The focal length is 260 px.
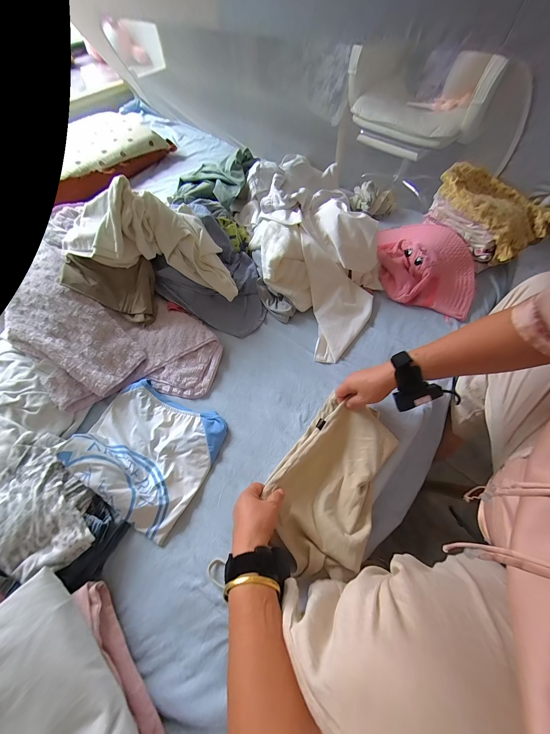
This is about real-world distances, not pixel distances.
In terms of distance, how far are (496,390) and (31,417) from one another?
84.0 cm

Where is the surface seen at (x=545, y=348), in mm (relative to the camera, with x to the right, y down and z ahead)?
(308, -21, 293)

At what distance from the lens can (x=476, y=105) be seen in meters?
1.01

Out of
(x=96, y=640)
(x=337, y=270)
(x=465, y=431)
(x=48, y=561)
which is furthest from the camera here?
(x=337, y=270)

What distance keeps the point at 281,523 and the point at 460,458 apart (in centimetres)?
78.9

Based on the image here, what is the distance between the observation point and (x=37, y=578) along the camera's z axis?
0.34 meters

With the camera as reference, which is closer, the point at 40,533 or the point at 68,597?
the point at 68,597

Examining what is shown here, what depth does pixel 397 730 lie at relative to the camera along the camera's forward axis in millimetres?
134

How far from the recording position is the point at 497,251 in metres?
0.59

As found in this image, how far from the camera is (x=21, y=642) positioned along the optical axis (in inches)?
11.61

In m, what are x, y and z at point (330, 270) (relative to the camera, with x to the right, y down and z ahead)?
(0.132, -0.233, 0.620)

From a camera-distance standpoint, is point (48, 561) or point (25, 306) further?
point (25, 306)

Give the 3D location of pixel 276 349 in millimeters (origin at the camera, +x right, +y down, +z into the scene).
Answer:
(3, -41, 601)

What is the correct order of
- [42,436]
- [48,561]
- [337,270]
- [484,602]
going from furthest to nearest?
[337,270] → [42,436] → [48,561] → [484,602]

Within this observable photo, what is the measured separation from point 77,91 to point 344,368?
2.05 m

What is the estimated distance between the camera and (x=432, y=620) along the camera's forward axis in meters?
0.17

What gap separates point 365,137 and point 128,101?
3.470 ft

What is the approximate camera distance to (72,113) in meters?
1.06

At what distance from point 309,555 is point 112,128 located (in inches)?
56.34

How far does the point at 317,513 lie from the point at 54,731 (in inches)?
14.50

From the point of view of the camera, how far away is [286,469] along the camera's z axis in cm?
44.1

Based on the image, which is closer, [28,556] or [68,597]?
[68,597]

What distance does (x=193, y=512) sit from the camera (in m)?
0.46
